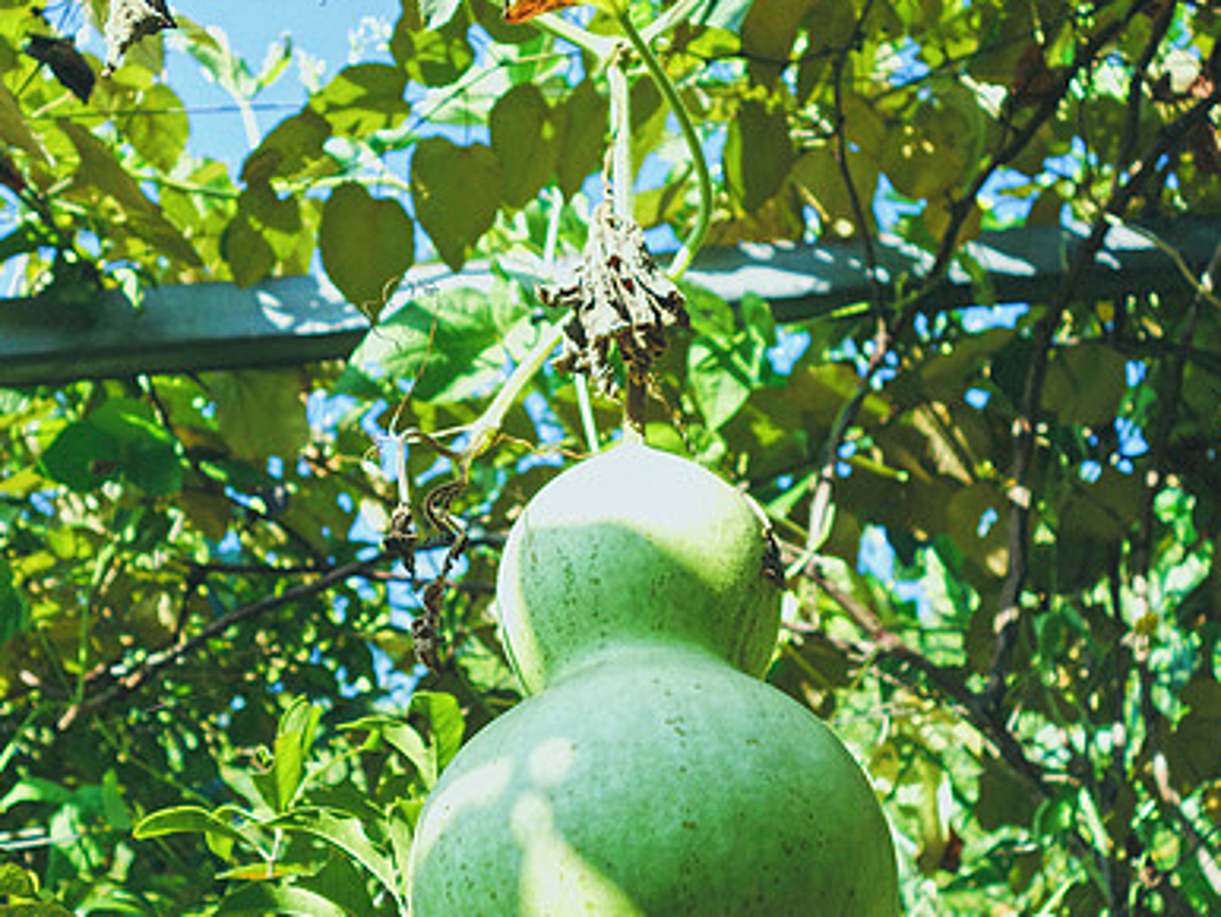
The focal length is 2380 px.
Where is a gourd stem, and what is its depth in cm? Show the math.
Pixel: (624, 213)
Edges: (621, 20), (634, 437)
Apparent span = sqrt((634 - 621)**2 + (437 - 20)**2) = 417 px
True span ~ 16.3 cm
Depth = focal length * true span / apparent span = 2380 * 16.3 / 417 = 93.0 cm
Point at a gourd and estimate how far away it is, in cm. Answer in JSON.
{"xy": [650, 814], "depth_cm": 78.8}
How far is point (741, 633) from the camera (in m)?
0.932
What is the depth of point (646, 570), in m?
0.903
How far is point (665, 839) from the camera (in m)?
0.783
